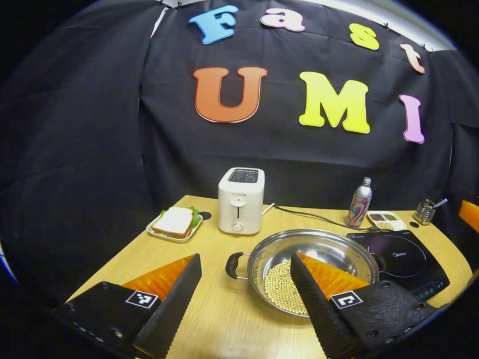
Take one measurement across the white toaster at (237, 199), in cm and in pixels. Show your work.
True size ≈ 11.0 cm
Edges: (218, 198), (262, 202)
Apparent size = √((262 - 218)² + (202 - 198)²) = 44 px
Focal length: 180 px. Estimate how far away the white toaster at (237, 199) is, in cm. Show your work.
Depth = focal length × true size / apparent size = 180 × 11.0 / 44 = 45.0 cm
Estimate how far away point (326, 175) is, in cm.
71.8
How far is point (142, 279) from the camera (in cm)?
8.7
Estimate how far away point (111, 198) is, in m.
0.554
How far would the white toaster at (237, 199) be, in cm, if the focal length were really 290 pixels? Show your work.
Depth = focal length × true size / apparent size = 290 × 11.0 / 44 = 72.5 cm
